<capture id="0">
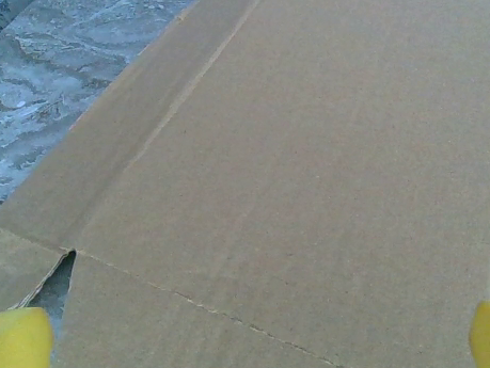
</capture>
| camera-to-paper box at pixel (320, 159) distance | 7.9 in. |
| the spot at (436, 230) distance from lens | 6.8 in. |
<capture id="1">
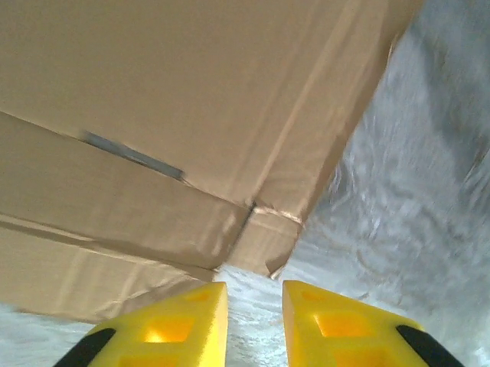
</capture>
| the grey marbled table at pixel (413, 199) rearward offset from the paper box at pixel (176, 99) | 3.4 in. |
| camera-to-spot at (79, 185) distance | 6.6 in. |
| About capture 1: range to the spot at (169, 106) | 6.8 in. |
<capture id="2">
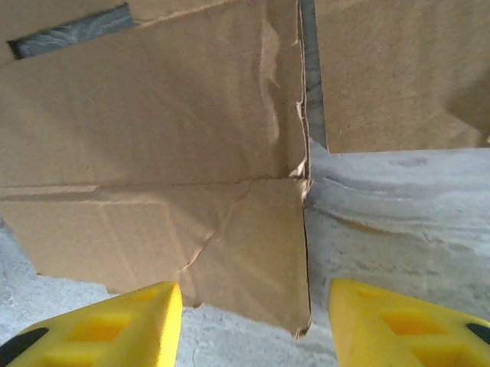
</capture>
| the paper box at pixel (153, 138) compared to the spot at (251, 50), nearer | The spot at (251, 50). |
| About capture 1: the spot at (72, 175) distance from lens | 6.5 in. |
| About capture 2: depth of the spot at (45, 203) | 5.6 in. |
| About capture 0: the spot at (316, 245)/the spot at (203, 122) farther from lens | The spot at (203, 122). |
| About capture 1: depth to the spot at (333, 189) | 8.9 in. |
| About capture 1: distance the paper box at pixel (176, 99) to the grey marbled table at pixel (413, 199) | 8.4 in. |
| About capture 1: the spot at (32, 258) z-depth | 6.6 in. |
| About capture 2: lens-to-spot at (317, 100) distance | 3.2 in. |
